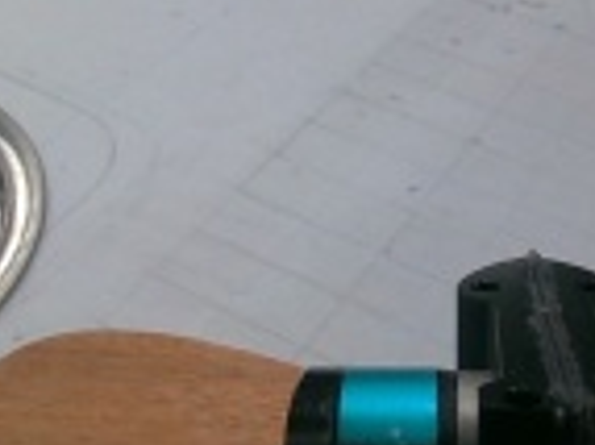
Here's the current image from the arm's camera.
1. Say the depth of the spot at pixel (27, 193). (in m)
About 0.267 m.
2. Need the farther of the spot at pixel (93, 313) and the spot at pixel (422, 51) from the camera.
The spot at pixel (422, 51).
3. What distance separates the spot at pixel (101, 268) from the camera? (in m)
About 0.249 m.
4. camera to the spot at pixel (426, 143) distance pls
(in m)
About 0.286 m.
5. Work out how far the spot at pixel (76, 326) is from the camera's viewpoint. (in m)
About 0.235 m.
